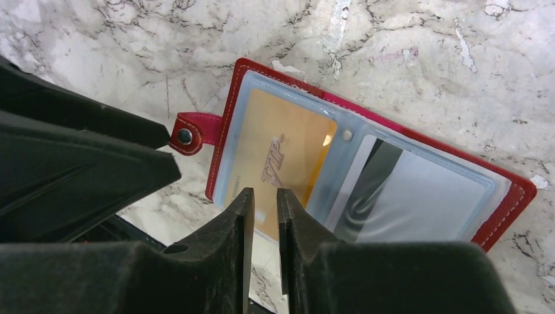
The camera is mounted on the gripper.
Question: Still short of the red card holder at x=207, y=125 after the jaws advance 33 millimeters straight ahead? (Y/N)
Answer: Y

